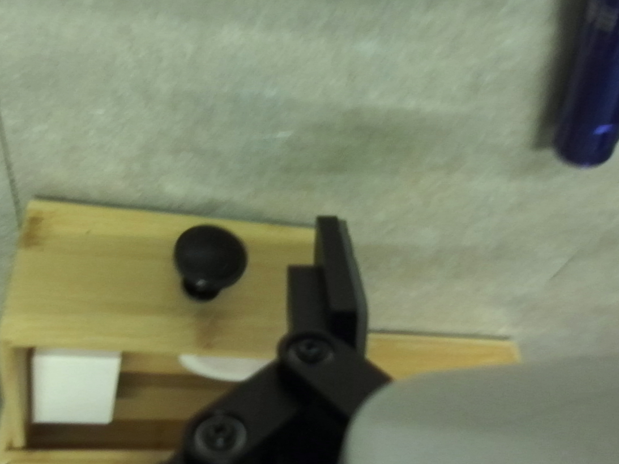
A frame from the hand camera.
which of the white block seen at 76,373 and the knob does the camera see from farther away
1. the knob 2. the white block
-> 2
Estimate the distance that separates the knob seen at 208,252 and the white block seen at 76,373.
1. 21 centimetres 2. 11 centimetres 3. 43 centimetres 4. 88 centimetres
-> 2
Determine the physical width of the knob.
-> 3 centimetres
